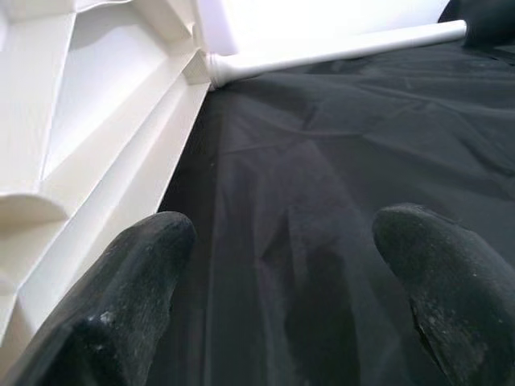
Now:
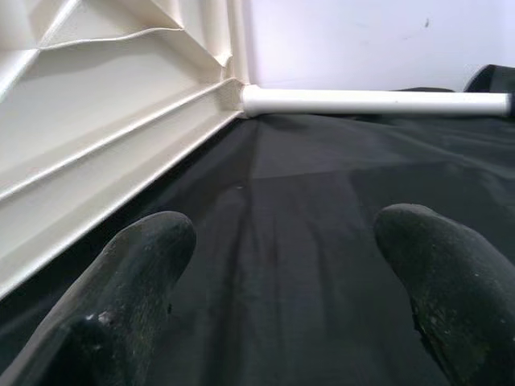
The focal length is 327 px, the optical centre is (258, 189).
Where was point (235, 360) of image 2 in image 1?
[192, 316]
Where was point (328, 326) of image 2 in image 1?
[280, 275]
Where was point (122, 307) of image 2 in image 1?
on the gripper
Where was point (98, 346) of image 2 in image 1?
on the gripper
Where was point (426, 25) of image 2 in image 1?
out of view
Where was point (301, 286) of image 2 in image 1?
[257, 242]
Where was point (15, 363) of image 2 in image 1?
on the gripper
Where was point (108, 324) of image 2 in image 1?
on the gripper
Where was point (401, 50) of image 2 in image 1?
out of view
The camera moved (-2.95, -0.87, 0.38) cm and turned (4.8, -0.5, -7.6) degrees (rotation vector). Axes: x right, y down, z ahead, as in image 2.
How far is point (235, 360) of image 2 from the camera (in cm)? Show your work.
In image 1: (192, 316)
Lens distortion: small
With the camera's turn undone = (192, 316) rotated by (-4.8, 0.5, 7.6) degrees = (174, 338)
Shift in x = 174 - 235 = -61 px
Pixels from centre = 174 - 258 = -84 px
Depth = (focal length × move right - pixels from centre × move ahead) / shift = (327 × (-2.95) - (-84) × 0.38) / (-61) = (-964.65 - (-31.92)) / (-61) = -932.73 / (-61) = 15.3 cm
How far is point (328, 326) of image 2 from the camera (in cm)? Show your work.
In image 1: (280, 275)
Lens distortion: small
With the camera's turn undone = (280, 275) rotated by (-4.8, 0.5, 7.6) degrees = (270, 307)
Shift in x = 270 - 328 = -58 px
Pixels from centre = 270 - 258 = 12 px
Depth = (focal length × move right - pixels from centre × move ahead) / shift = (327 × (-2.95) - 12 × 0.38) / (-58) = (-964.65 - 4.56) / (-58) = -969.21 / (-58) = 16.7 cm
